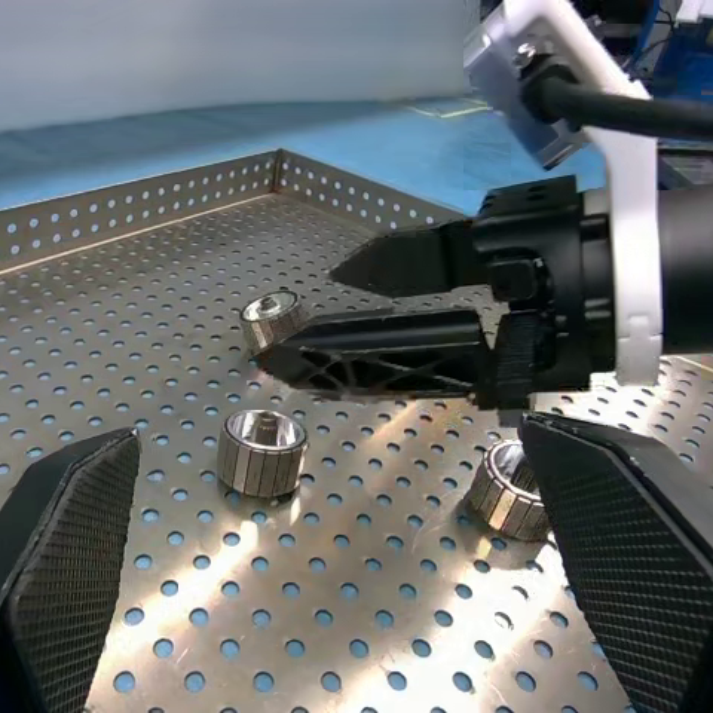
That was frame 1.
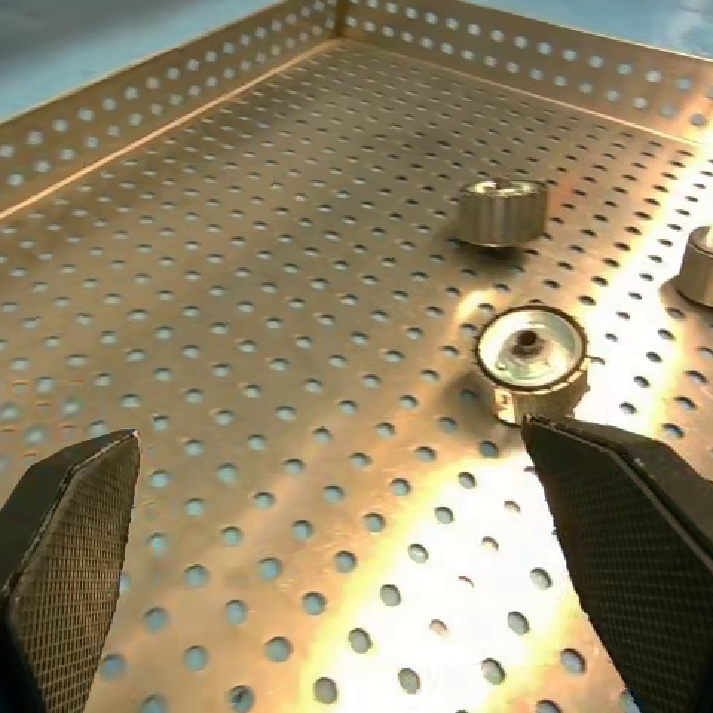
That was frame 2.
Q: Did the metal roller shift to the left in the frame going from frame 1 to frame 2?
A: no
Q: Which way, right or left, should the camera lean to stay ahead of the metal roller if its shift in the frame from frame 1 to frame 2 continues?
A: right
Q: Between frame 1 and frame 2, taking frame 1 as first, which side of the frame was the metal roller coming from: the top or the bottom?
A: the bottom
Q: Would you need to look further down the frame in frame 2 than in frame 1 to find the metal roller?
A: no
